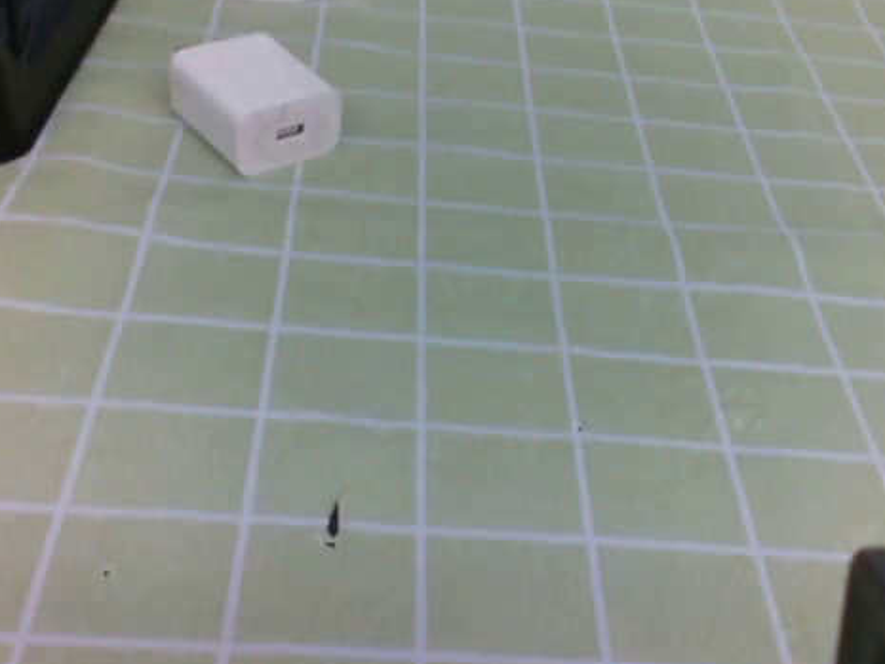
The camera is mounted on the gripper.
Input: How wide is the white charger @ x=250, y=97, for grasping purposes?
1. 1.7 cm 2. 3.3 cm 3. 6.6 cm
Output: 3.
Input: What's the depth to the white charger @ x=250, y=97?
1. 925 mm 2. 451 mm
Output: 2.
